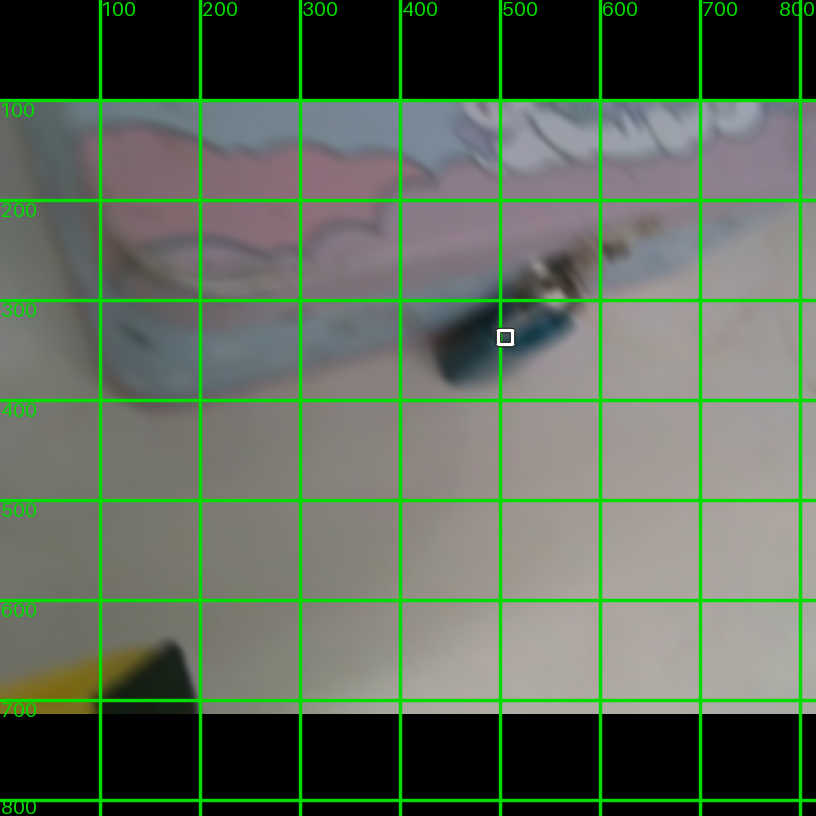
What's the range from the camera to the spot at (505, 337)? 18 centimeters
